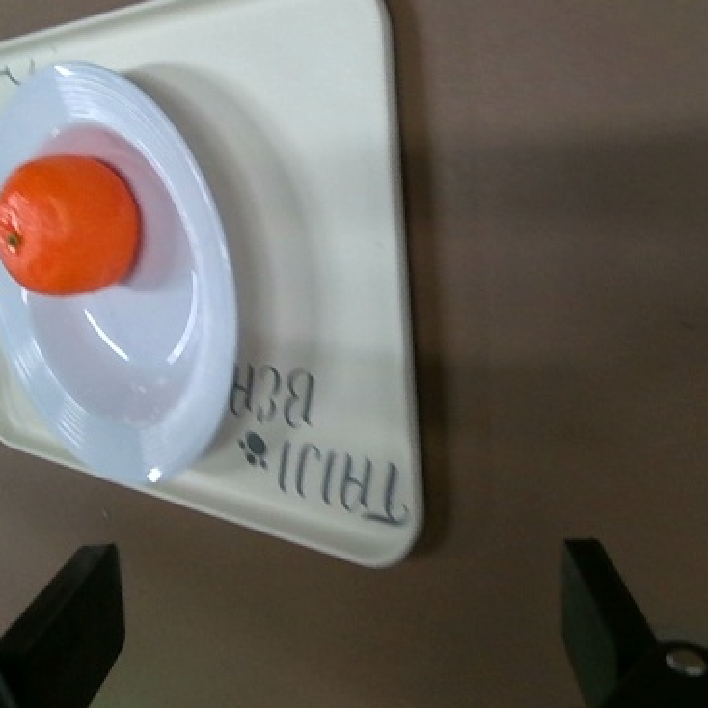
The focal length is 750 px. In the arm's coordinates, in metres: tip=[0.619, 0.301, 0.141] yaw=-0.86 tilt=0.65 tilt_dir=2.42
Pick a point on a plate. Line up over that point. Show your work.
Plate: pixel (124, 367)
Where the gripper would land: (591, 377)
Gap right in the image: about -0.280 m
Gap up in the image: about -0.046 m
Image right, in the arm's axes = (cos(yaw), sin(yaw)) = (cos(-0.86), sin(-0.86)) = (0.652, -0.758)
Image up, in the arm's axes = (-sin(yaw), cos(yaw)) = (0.758, 0.652)
Move = gap right * image right + gap up * image up = -0.280 * (0.652, -0.758) + (-0.046) * (0.758, 0.652) = (-0.217, 0.182) m
Goal = tip + move = (0.619, 0.301) + (-0.217, 0.182) = (0.402, 0.483) m
Distance to move = sqrt((-0.217)^2 + 0.182^2) = 0.283 m
Lined up already (within 0.02 m)? 0.283 >= 0.02, so no
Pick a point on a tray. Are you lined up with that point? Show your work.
Tray: pixel (265, 64)
Where the gripper would land: (591, 377)
Gap right in the image: about -0.154 m
Gap up in the image: about 0.119 m
Image right, in the arm's axes = (cos(yaw), sin(yaw)) = (cos(-0.86), sin(-0.86)) = (0.652, -0.758)
Image up, in the arm's axes = (-sin(yaw), cos(yaw)) = (0.758, 0.652)
Move = gap right * image right + gap up * image up = -0.154 * (0.652, -0.758) + 0.119 * (0.758, 0.652) = (-0.010, 0.194) m
Goal = tip + move = (0.619, 0.301) + (-0.010, 0.194) = (0.609, 0.495) m
Distance to move = sqrt((-0.010)^2 + 0.194^2) = 0.194 m
Lined up (within 0.02 m)? 0.194 >= 0.02, so no
